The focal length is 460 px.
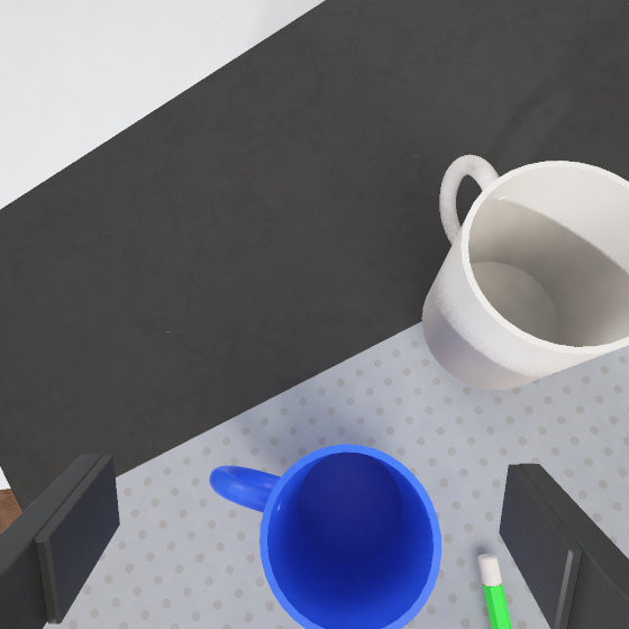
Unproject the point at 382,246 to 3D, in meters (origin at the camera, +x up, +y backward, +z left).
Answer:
(0.048, -0.330, -0.048)

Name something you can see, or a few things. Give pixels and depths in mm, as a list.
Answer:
- mug [343, 536]: 275 mm

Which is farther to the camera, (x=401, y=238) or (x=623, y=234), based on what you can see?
(x=401, y=238)

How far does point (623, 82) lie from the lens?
35.3 centimetres

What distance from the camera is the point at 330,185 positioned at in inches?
13.63

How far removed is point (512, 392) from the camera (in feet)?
0.967

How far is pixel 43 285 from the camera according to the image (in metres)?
0.341

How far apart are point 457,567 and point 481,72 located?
354 millimetres

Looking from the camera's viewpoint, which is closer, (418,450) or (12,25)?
(418,450)

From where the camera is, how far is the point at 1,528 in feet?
2.528

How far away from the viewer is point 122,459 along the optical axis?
0.988 ft

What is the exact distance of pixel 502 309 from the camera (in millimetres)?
306

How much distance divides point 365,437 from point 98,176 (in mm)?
284

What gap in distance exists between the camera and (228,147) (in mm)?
362

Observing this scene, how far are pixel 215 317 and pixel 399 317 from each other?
0.127m

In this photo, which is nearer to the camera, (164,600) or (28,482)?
(164,600)

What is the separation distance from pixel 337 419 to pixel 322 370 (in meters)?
0.033

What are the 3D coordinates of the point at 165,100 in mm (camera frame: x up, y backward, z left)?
(628, -1358, 436)
